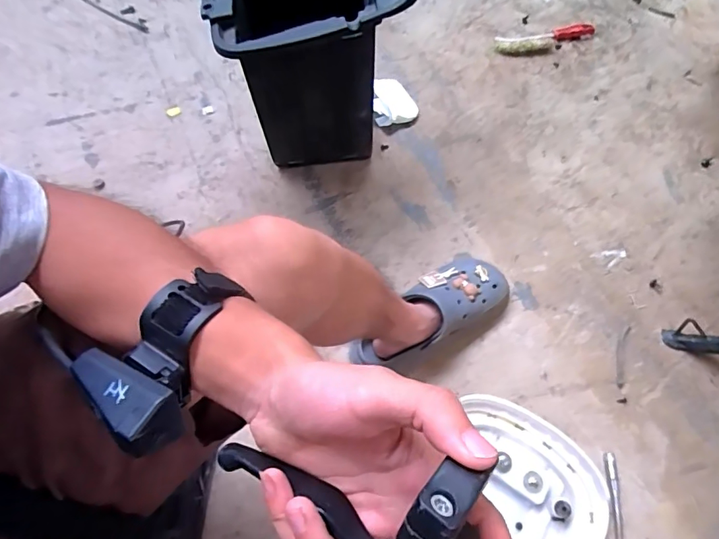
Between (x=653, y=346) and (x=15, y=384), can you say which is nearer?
(x=15, y=384)

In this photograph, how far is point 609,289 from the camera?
767 mm

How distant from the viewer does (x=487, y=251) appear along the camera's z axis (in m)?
0.815

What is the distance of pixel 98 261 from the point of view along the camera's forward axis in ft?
0.961

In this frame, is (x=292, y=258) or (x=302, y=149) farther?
(x=302, y=149)

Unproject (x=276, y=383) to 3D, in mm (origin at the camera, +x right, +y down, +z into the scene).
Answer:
(-41, 57, 242)

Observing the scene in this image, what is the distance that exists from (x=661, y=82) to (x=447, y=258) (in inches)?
24.71

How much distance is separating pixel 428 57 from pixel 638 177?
0.491 m

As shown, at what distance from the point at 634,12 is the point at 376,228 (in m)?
0.816

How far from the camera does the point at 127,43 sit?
101.4 centimetres

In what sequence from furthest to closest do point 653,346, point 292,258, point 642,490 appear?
point 653,346
point 642,490
point 292,258

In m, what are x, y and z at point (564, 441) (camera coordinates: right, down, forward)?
(0.294, 0.243, 0.658)

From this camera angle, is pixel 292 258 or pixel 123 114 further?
pixel 123 114

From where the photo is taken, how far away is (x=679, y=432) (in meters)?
0.669

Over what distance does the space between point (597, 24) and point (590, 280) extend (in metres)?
0.642

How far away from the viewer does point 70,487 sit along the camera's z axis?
1.292ft

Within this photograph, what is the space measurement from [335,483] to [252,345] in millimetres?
83

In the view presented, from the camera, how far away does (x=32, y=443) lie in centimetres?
37.4

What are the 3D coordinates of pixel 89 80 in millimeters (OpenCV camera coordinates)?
(-550, -390, 990)

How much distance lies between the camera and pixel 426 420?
18.8 centimetres

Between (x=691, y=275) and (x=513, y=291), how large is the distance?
30.9 cm

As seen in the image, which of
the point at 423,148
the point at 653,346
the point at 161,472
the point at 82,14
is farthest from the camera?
the point at 82,14

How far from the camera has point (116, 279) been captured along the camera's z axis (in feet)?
0.956
